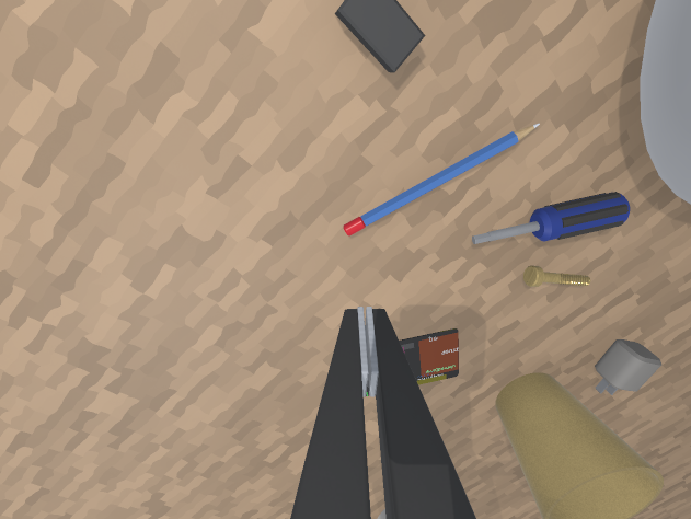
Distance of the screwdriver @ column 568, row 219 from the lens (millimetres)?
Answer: about 217 mm
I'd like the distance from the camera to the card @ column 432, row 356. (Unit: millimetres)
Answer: about 288 mm
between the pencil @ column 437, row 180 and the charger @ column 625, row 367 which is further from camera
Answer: the charger
